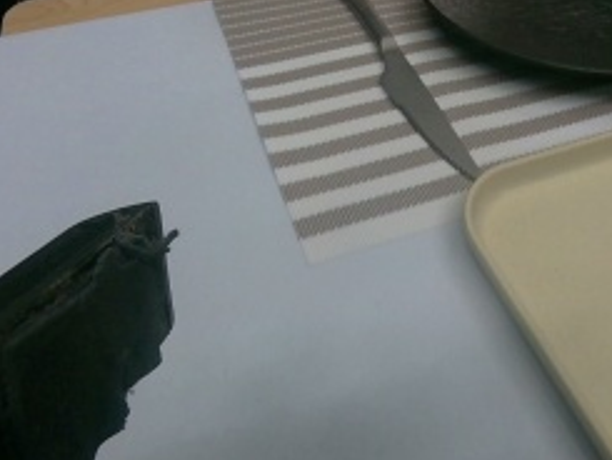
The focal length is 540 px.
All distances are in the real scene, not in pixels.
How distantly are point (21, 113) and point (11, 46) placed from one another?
0.077 m

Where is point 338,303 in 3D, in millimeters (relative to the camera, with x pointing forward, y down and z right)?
(213, 29, 13)

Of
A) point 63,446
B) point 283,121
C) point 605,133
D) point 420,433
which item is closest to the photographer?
point 63,446

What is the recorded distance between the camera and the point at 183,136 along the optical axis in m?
0.289

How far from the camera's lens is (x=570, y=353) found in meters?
0.183

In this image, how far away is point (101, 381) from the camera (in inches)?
2.95

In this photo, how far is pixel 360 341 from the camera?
0.662 ft

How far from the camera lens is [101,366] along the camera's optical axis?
0.246 feet

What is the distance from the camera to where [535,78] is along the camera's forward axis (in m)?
0.290

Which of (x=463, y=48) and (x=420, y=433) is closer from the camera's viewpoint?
(x=420, y=433)

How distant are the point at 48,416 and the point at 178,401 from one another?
13.7 cm

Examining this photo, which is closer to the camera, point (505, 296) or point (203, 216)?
point (505, 296)

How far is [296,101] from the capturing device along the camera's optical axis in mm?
297

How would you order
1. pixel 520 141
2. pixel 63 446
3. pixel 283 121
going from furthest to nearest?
pixel 283 121 → pixel 520 141 → pixel 63 446

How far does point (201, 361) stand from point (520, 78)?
224 millimetres

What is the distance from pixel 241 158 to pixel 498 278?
0.139 m

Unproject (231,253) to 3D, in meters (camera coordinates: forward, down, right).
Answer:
(0.236, 0.010, -0.030)

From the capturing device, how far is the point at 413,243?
8.95 inches

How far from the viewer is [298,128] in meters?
0.282

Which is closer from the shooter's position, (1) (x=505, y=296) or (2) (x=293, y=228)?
(1) (x=505, y=296)

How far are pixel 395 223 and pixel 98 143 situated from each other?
0.526 ft

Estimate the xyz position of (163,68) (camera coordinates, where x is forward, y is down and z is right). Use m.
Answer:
(0.331, -0.096, -0.083)

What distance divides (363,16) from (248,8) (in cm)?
7.9
